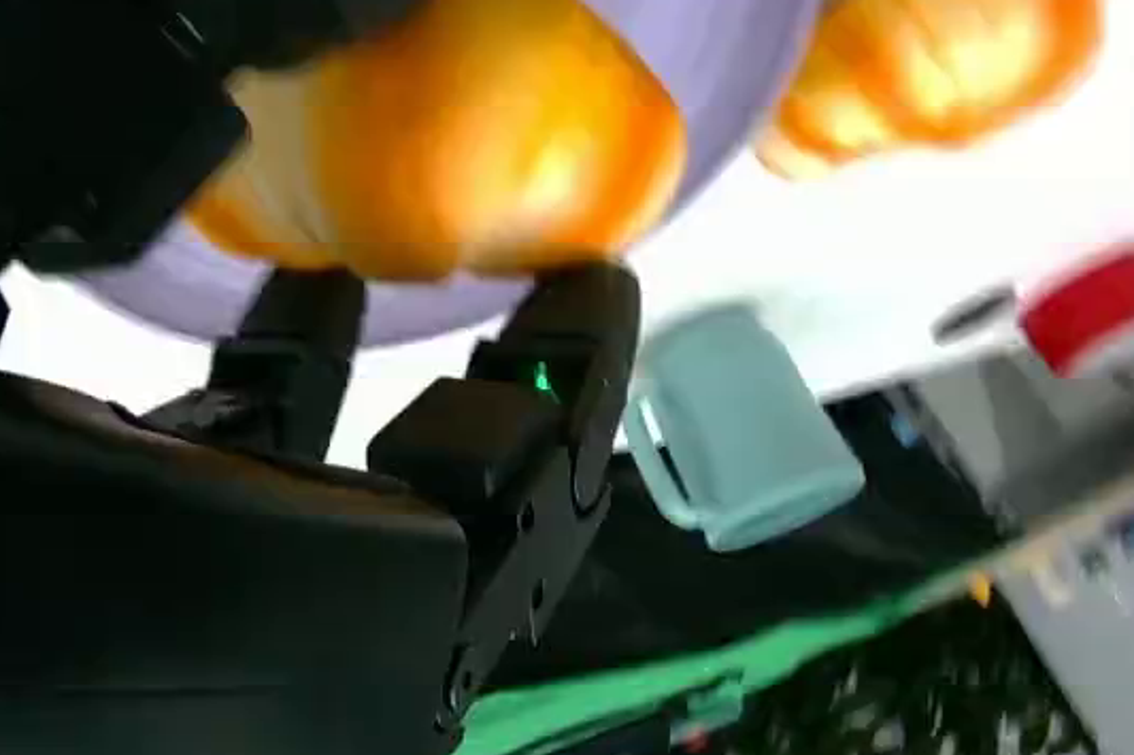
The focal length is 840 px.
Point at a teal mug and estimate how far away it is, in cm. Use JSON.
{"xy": [760, 458], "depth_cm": 36.4}
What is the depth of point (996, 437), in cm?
200.0
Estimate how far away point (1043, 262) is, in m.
0.50
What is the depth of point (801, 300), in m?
0.42
